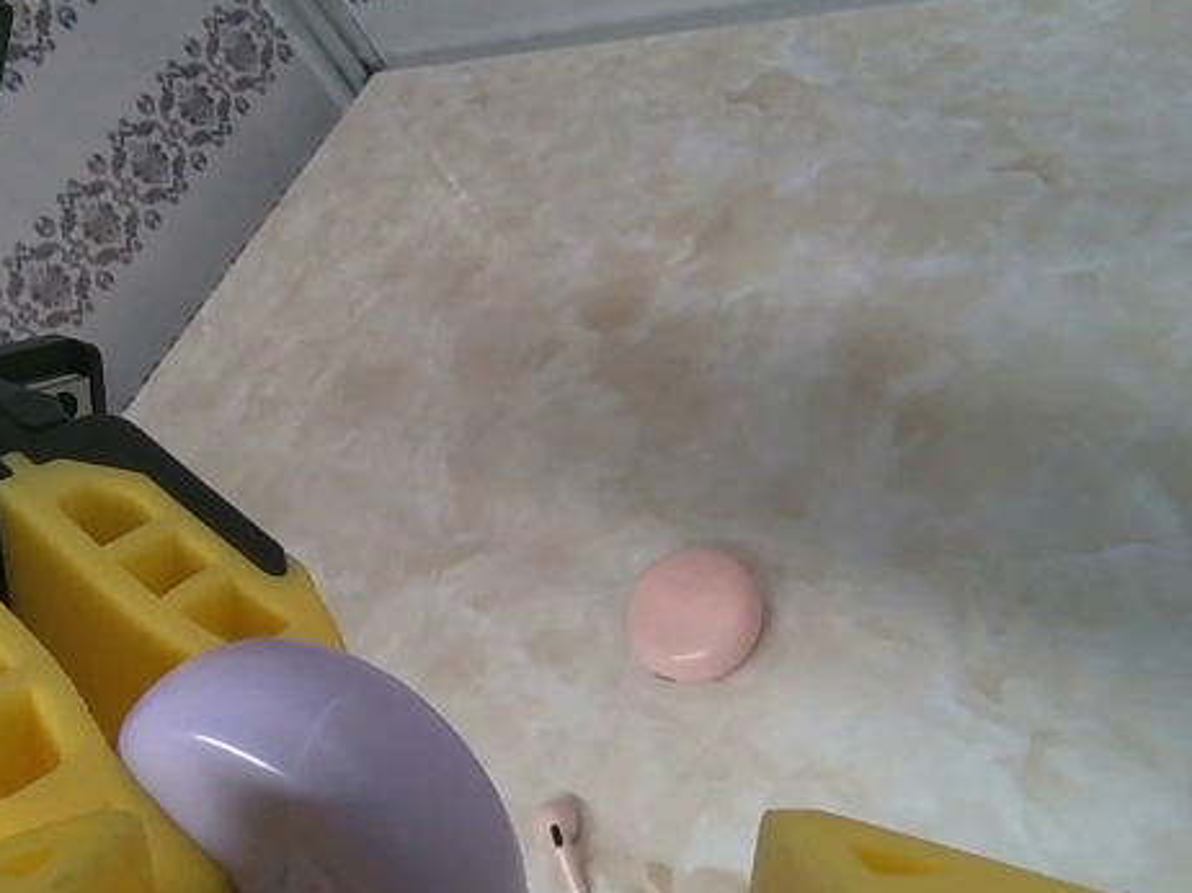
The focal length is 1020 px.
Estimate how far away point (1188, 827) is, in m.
0.258
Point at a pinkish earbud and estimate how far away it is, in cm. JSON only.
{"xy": [561, 814], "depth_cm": 35.1}
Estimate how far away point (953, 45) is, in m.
0.461
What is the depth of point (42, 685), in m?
0.107
